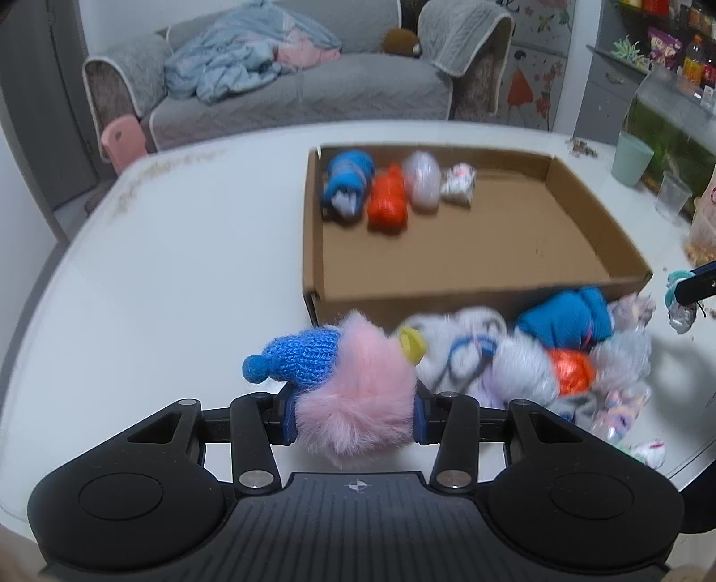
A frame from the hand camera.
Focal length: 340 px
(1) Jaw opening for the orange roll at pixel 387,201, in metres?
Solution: I'd estimate 0.040 m.
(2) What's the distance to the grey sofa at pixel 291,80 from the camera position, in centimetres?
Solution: Estimated at 102.6 cm.
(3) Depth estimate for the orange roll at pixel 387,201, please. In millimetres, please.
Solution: 307 mm or so.
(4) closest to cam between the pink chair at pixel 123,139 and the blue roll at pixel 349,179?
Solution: Going with the blue roll.
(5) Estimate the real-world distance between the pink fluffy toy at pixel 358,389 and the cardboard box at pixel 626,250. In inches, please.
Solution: I'd say 12.7 in.
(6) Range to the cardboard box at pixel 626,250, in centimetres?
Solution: I'd say 26.0 cm.
